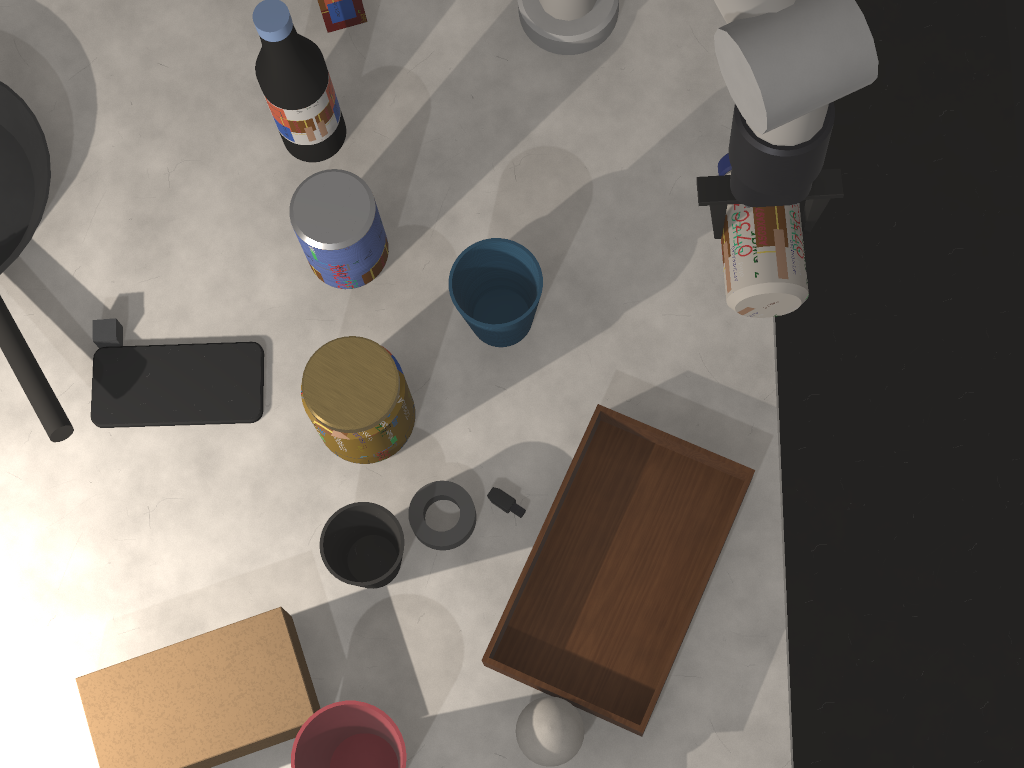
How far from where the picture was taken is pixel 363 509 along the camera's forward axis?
4.985 feet

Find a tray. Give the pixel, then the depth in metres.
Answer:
[618,569], 1.559 metres

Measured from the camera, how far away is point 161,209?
5.495 ft

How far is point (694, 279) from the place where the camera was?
5.354 ft

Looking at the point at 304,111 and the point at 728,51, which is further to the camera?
the point at 304,111

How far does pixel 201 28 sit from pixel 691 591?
0.703 m

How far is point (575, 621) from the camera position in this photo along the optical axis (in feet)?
5.081

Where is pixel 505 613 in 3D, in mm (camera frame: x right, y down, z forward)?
(-5, 192, 1521)

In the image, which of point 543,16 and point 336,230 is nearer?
point 336,230

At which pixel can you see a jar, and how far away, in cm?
(763, 257), 135.5 cm

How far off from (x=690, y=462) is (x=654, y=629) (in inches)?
5.88

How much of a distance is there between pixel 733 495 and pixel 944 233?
921mm

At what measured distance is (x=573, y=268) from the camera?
5.381 ft

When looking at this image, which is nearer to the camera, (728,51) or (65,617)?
(728,51)

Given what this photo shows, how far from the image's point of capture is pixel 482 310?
1.629m

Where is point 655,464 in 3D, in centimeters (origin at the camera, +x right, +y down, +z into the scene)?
(12.5, 7.0, 158.3)

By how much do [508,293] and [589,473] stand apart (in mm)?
181

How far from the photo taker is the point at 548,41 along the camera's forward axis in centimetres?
167.6

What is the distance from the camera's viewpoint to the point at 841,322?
7.667ft
